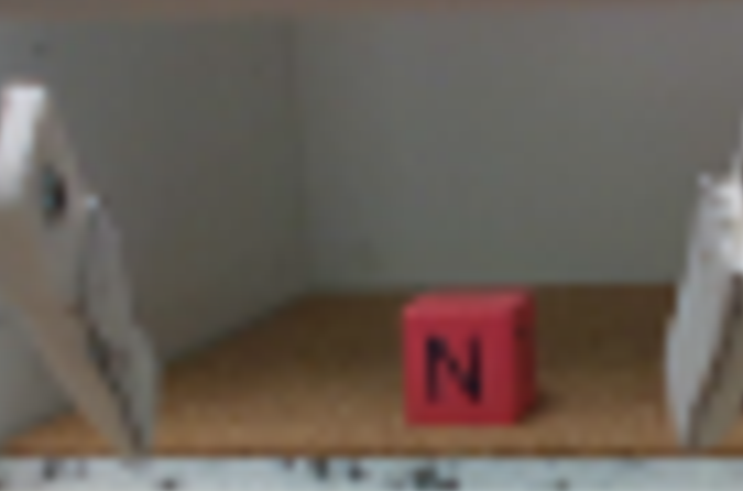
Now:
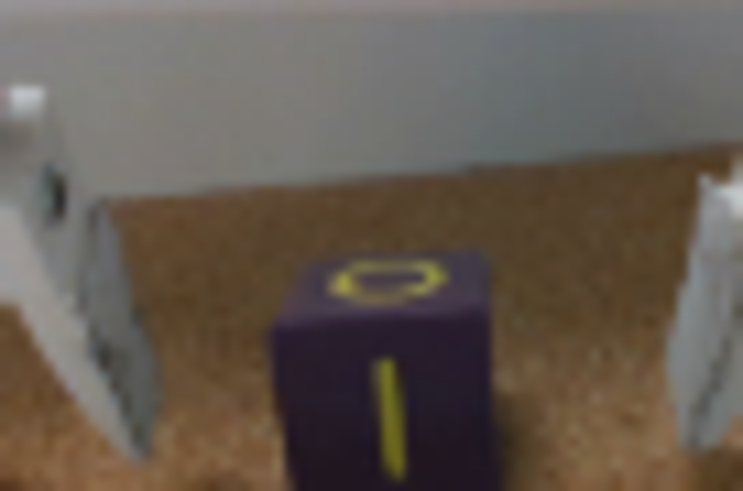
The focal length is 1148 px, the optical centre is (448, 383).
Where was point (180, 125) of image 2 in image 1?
[611, 238]
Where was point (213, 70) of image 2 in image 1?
[639, 202]
